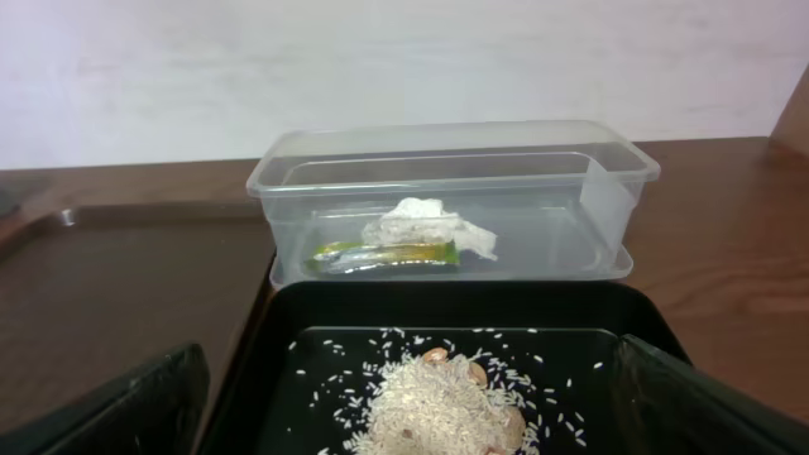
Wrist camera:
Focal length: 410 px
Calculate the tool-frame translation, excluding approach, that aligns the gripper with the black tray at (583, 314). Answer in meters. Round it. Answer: Shift 0.14 meters to the right and 0.12 meters down.
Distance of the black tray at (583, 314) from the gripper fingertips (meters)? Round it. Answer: I estimate 0.26 meters.
